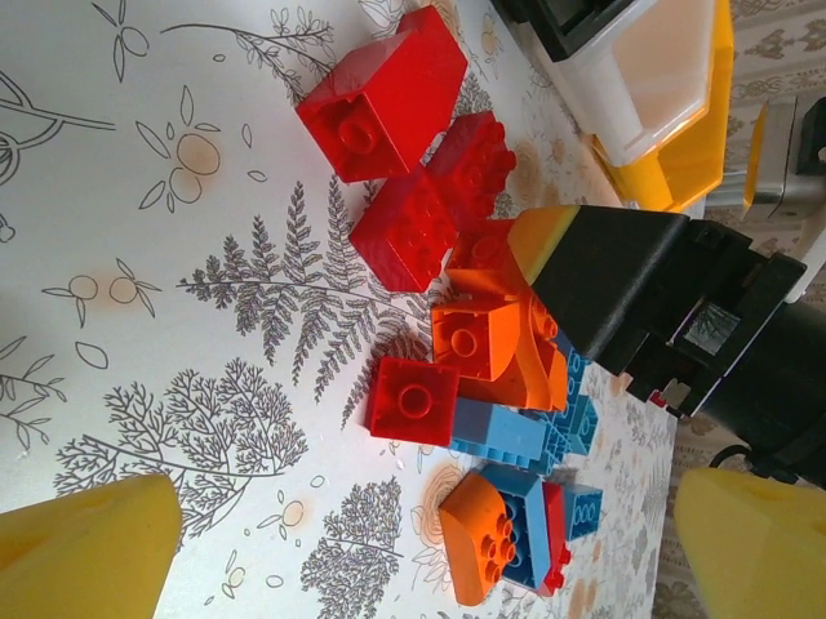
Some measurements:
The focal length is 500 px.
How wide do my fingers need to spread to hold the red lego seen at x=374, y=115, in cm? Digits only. 4.3
